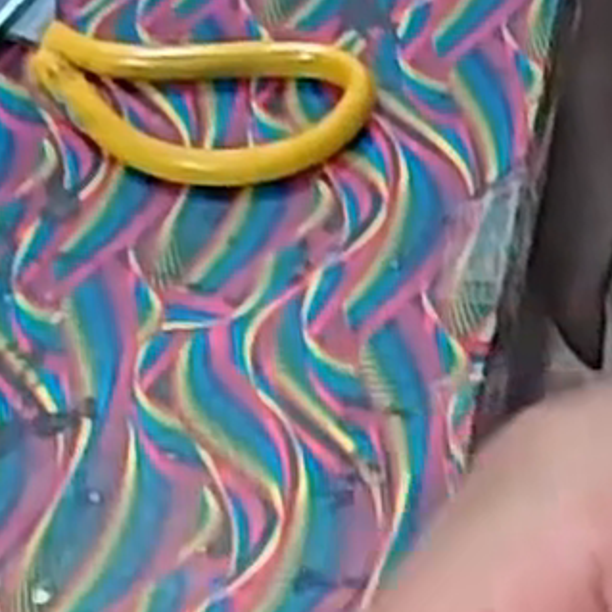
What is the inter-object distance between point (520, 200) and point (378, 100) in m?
0.055

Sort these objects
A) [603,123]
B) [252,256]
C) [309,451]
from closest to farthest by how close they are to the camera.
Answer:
[309,451], [252,256], [603,123]

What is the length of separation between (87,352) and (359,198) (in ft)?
0.280

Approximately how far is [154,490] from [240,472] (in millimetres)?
21

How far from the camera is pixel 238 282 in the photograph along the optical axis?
39.3 centimetres

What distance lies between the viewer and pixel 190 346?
0.383 meters

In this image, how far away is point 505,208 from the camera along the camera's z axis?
0.401 metres

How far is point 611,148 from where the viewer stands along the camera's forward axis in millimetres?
614

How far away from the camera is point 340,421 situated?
14.27 inches

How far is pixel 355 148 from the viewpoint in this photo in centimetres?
41.7

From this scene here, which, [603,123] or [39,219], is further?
[603,123]

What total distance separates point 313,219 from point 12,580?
127 millimetres

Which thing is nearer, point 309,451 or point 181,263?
point 309,451

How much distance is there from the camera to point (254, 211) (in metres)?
0.407

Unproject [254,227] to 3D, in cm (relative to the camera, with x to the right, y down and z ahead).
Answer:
(-1.4, -2.1, 40.3)

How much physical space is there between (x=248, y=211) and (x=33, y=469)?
9.4cm

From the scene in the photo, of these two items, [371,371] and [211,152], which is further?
[211,152]

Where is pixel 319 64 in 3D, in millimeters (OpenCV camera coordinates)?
(4, -69, 429)

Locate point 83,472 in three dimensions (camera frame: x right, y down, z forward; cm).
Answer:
(-5.5, 4.1, 36.2)

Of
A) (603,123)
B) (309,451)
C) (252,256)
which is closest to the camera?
(309,451)

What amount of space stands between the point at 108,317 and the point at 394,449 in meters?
0.086

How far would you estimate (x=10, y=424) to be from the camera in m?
0.372

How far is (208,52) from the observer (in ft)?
1.415
